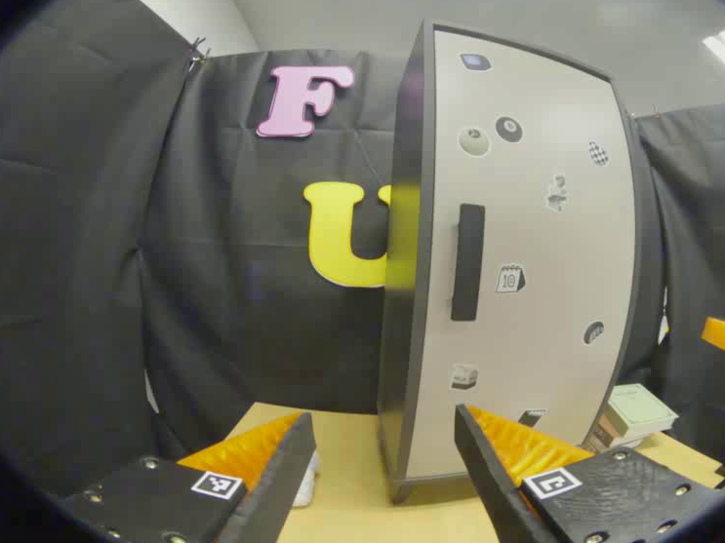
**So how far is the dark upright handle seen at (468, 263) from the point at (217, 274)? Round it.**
78 centimeters

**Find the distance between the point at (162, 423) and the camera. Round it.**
87 centimeters

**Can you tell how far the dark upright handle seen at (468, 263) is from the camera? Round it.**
38 centimeters

